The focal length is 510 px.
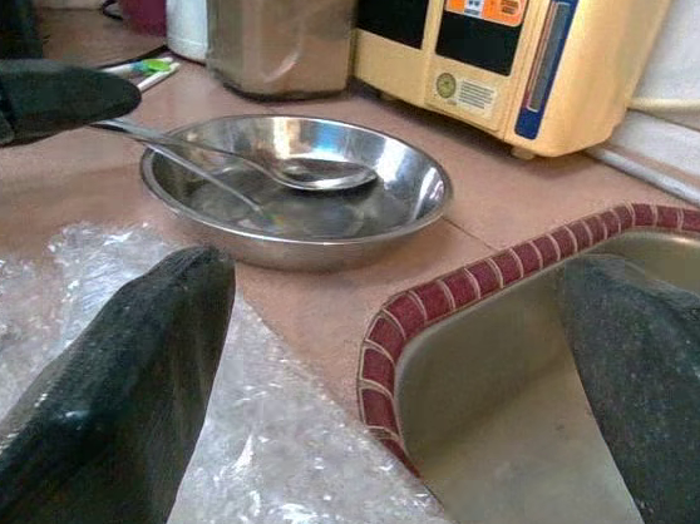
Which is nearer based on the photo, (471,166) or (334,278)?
(334,278)

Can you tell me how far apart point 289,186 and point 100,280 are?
0.516 feet

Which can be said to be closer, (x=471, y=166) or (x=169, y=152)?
(x=169, y=152)

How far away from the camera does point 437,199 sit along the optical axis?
268 mm

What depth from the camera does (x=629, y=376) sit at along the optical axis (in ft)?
0.243

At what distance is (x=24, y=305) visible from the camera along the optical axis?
0.537 ft

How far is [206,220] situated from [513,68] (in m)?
0.245

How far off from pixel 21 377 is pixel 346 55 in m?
0.385

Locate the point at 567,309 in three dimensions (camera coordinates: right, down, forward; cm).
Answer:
(4.2, 0.9, 9.6)

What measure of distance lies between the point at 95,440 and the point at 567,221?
315 millimetres

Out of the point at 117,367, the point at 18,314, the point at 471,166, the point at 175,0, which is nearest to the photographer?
the point at 117,367

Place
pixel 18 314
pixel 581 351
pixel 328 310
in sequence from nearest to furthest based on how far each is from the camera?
1. pixel 581 351
2. pixel 18 314
3. pixel 328 310

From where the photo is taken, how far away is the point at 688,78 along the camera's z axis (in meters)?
0.403

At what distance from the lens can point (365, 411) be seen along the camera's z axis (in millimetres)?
172

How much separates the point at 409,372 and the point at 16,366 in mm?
144

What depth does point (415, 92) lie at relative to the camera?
413 millimetres

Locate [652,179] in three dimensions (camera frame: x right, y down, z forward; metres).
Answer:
(0.236, -0.064, 0.379)

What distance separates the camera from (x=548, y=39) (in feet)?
1.049

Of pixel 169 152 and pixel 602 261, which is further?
pixel 169 152

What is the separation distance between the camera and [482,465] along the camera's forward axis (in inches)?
13.01

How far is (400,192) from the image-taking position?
30.6 centimetres

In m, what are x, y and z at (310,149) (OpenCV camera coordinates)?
(-0.027, -0.075, 0.335)
